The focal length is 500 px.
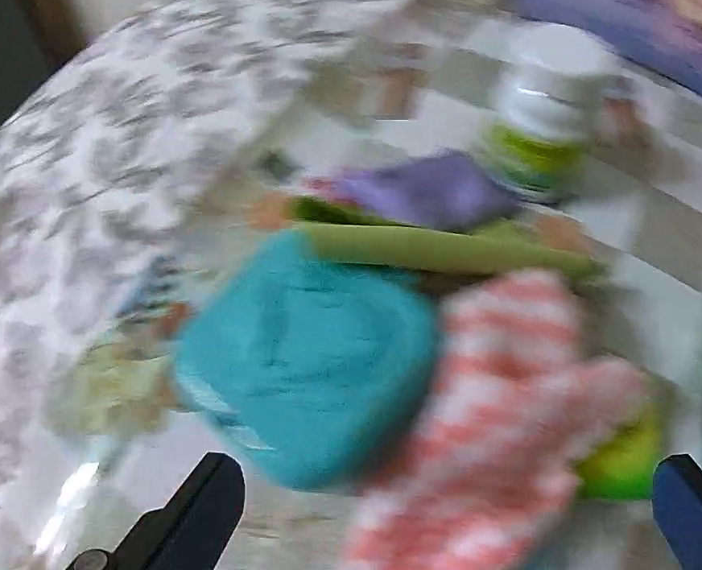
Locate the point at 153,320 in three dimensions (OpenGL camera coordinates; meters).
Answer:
(-0.116, -0.019, -0.271)

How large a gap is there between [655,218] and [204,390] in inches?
11.23

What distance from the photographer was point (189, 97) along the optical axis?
375 millimetres

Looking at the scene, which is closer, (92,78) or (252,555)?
(252,555)

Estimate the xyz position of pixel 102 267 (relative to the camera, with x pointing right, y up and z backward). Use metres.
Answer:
(-0.167, 0.014, -0.300)

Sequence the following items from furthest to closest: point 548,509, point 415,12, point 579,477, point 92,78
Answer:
point 92,78 > point 415,12 > point 579,477 > point 548,509

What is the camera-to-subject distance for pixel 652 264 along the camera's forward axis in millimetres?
261

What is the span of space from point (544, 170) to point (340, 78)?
6.68 inches

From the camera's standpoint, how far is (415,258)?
179 mm

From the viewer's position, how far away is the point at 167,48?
1.384 feet

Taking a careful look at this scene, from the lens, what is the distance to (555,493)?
0.543 ft

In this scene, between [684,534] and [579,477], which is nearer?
[684,534]

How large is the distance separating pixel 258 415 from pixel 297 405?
14 mm

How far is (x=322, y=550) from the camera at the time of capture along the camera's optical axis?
20.9 cm

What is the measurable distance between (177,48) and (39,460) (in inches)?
14.59

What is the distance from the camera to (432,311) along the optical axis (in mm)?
171

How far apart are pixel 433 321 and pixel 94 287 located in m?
0.234

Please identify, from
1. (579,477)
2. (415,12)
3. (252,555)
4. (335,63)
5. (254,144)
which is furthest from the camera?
(415,12)

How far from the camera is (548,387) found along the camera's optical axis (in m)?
0.155

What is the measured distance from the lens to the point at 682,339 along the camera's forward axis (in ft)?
0.773

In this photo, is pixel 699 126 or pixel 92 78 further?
pixel 92 78

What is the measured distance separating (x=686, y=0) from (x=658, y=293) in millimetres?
270

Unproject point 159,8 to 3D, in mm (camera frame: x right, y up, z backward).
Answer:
(-232, 313, -472)
